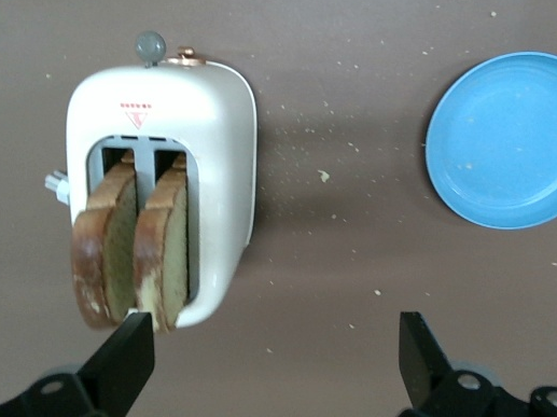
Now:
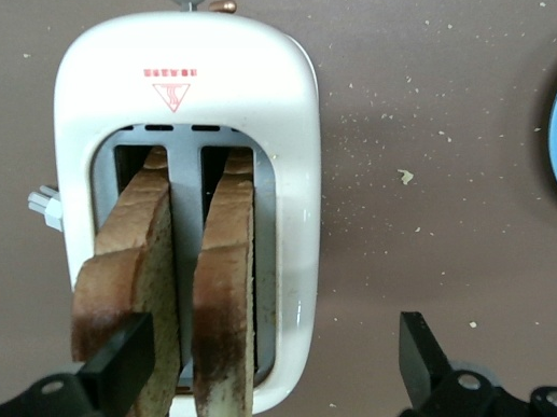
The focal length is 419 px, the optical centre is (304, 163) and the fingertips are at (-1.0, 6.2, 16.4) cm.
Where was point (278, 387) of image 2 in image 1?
[202, 306]
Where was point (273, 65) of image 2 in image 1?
[198, 102]
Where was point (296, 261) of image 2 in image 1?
[213, 224]
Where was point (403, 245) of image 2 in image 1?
[323, 228]
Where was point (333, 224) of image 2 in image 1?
[270, 209]
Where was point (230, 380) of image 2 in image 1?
[152, 275]
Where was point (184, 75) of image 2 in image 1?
[144, 107]
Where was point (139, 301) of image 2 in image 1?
[108, 235]
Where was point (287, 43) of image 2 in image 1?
[208, 89]
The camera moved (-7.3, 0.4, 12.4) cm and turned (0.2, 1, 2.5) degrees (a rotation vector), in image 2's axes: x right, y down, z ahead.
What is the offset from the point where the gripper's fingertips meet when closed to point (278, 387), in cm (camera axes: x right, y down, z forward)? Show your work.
In image 1: (202, 306)
Lens distortion: small
Without the rotation = (202, 306) rotated by (-0.2, -1, -2.5) degrees = (201, 313)
Parallax in x = 201 - 278 = -77 px
Pixels from centre = 201 - 304 = -103 px
Depth = (focal length · move right - pixels from centre · move ahead) / parallax = (419 · (-7.3) - (-103) · 12.4) / (-77) = (-3058.7 - (-1277.2)) / (-77) = -1781.5 / (-77) = 23.1 cm
Right of the camera ≈ -1.4 cm
Down from the camera ≈ 12.5 cm
From the fingertips = (right, down, depth) - fingertips = (-1.4, 12.5, 23.1) - (-1.0, 6.2, 16.4) = (-0.4, 6.3, 6.7) cm
Between the fingers? no
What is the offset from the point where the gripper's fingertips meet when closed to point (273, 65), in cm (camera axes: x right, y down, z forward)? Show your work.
In image 1: (198, 102)
Lens distortion: small
Without the rotation = (198, 102) rotated by (-0.2, -1, -2.5) degrees = (188, 108)
Parallax in x = 188 - 273 = -85 px
Pixels from centre = 188 - 304 = -116 px
Depth = (focal length · move right - pixels from centre · move ahead) / parallax = (419 · (-7.3) - (-116) · 12.4) / (-85) = (-3058.7 - (-1438.4)) / (-85) = -1620.3 / (-85) = 19.1 cm
Right of the camera = (x - centre x) · depth / focal length = (273 - 304) · 19.1 / 419 = -1.4 cm
Down from the camera = (y - centre y) · depth / focal length = (65 - 163) · 19.1 / 419 = -4.5 cm
From the fingertips = (right, down, depth) - fingertips = (-1.4, -4.5, 19.1) - (-1.0, 6.2, 16.4) = (-0.4, -10.7, 2.7) cm
Between the fingers? no
